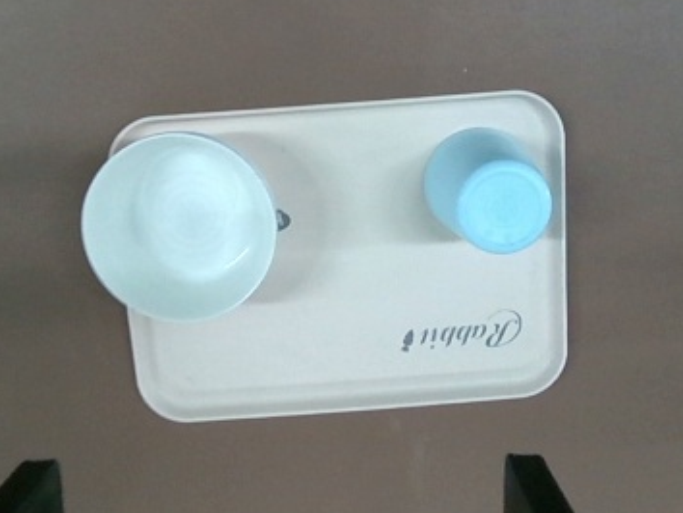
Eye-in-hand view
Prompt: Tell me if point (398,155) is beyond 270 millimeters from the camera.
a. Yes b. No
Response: a

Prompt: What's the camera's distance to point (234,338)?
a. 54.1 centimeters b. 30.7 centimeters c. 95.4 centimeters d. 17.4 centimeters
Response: a

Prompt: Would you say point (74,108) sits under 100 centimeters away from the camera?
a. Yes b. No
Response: a

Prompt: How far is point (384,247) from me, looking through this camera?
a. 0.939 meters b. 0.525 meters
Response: b

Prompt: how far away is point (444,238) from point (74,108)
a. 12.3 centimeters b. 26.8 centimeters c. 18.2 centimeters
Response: b

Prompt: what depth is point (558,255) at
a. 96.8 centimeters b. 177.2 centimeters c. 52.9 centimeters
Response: c

